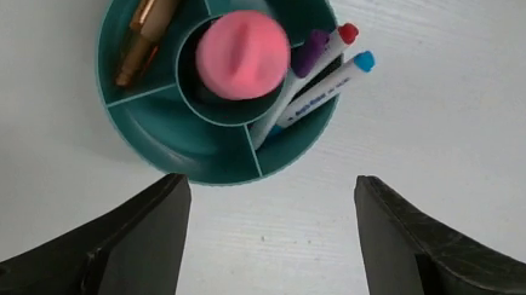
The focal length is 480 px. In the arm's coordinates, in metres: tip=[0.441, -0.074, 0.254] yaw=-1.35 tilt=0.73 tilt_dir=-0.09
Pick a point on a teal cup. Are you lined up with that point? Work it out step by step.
Teal cup: pixel (195, 134)
Spot straight below the gripper: (220, 119)
Gap right in the picture ≈ -0.011 m
Gap up in the picture ≈ -0.020 m
Picture right, in the arm's axes = (cos(yaw), sin(yaw)) = (cos(-1.35), sin(-1.35)) = (0.219, -0.976)
Picture up, in the arm's axes = (-sin(yaw), cos(yaw)) = (0.976, 0.219)
Move = gap right × picture right + gap up × picture up = -0.011 × (0.219, -0.976) + (-0.020) × (0.976, 0.219) = (-0.022, 0.006) m
Goal = tip + move = (0.441, -0.074) + (-0.022, 0.006) = (0.419, -0.068) m
Distance to move = √((-0.022)² + 0.006²) = 0.023 m
Lined up (within 0.02 m)? 0.023 ≥ 0.02, so no
